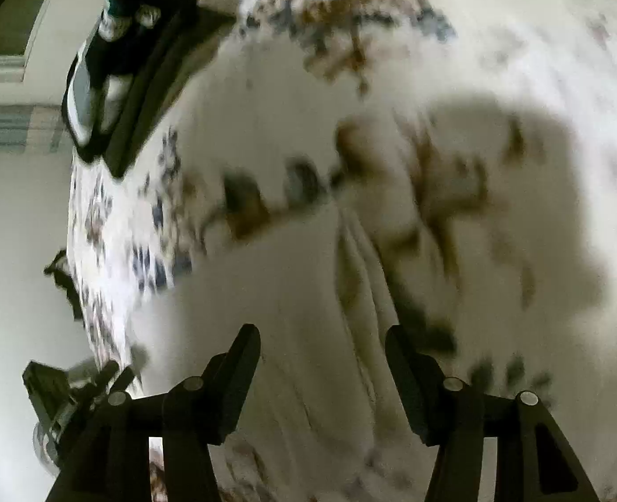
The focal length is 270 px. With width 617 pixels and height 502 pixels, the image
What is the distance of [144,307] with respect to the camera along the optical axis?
292 mm

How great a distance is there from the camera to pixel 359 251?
152 millimetres

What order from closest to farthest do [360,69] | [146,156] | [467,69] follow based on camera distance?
1. [467,69]
2. [360,69]
3. [146,156]

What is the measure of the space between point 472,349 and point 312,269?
10.7 cm

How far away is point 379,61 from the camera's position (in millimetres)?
134

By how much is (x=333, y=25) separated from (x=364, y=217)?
14.4 centimetres

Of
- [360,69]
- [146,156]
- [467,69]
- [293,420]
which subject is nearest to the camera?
[467,69]

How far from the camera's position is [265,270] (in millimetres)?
186

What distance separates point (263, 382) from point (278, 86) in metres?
0.227

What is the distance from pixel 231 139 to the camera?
7.73 inches

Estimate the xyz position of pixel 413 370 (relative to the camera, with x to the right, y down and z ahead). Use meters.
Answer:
(0.034, 0.039, 0.077)

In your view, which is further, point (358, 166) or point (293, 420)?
point (293, 420)

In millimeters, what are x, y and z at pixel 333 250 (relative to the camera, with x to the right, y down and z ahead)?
(14, 0, 159)

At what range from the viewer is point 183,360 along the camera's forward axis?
246 mm

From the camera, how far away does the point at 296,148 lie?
168 millimetres

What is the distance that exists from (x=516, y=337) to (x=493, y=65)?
15.2cm

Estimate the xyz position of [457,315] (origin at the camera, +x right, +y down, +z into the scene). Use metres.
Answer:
(0.079, 0.034, 0.126)

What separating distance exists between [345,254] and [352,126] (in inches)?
3.02

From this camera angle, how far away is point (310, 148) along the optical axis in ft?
0.532

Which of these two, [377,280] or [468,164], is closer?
[468,164]

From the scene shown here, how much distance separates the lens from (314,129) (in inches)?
6.29

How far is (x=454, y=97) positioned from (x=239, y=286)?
0.623ft
